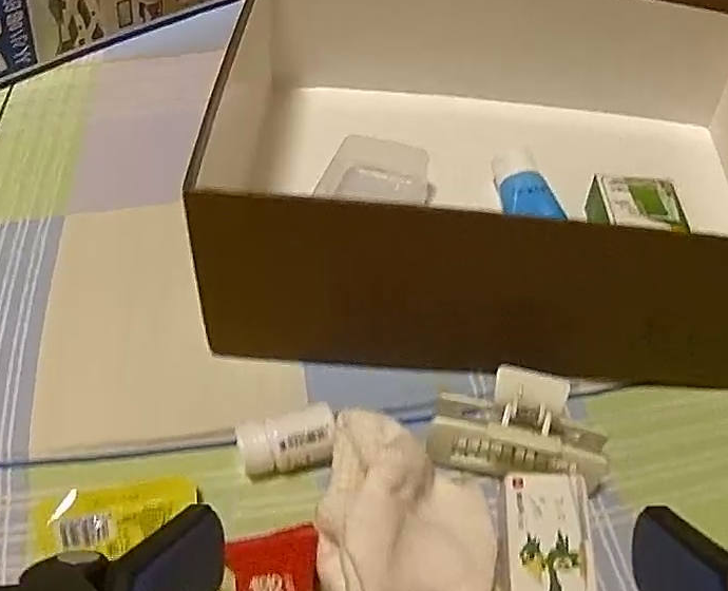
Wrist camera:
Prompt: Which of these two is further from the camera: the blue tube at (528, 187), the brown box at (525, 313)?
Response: The blue tube, I'd say.

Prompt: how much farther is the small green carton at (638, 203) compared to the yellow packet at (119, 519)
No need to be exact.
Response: I'd say 117 millimeters.

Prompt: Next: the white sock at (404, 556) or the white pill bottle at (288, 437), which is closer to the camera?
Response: The white sock.

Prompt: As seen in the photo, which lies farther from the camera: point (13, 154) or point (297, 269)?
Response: I think point (13, 154).

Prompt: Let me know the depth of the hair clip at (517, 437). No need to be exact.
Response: 347 millimeters or so.

